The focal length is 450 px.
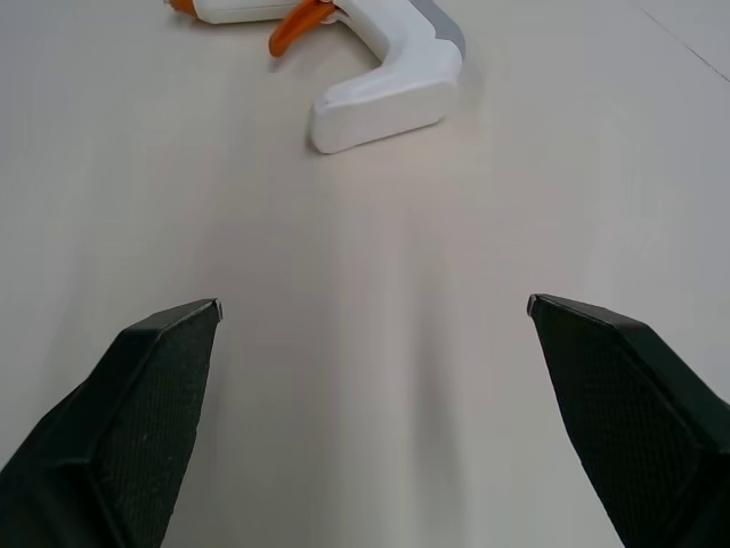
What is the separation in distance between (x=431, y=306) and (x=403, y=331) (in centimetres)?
1.5

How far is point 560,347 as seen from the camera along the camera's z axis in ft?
0.29

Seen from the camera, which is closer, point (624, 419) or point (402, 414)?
point (624, 419)

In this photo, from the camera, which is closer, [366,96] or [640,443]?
[640,443]

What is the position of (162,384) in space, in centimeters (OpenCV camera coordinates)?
(-3.2, 1.8, 7.2)

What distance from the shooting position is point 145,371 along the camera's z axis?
6.7 centimetres

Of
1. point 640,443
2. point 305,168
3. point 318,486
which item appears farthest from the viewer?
point 305,168

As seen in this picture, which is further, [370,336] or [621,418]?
[370,336]

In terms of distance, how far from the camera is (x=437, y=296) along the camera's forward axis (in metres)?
0.18

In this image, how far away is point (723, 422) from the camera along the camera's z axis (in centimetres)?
5.7

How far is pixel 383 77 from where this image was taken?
7.44 inches

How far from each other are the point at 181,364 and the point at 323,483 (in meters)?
0.09

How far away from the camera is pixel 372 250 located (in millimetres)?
189

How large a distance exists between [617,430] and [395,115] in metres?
0.16

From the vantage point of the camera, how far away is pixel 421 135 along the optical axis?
0.21 metres

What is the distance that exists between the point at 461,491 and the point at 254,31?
23.9cm

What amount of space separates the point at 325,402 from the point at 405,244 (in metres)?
0.07

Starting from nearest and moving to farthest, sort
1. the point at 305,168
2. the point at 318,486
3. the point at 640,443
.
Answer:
the point at 640,443 → the point at 318,486 → the point at 305,168

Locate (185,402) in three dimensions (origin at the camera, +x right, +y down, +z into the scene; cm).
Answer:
(-3.2, 2.4, 8.2)

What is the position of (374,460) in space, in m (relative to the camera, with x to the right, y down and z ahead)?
(0.006, 0.065, 0.154)

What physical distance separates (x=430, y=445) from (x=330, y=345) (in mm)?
51

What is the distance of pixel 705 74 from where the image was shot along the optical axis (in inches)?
9.47

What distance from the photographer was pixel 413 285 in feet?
0.60
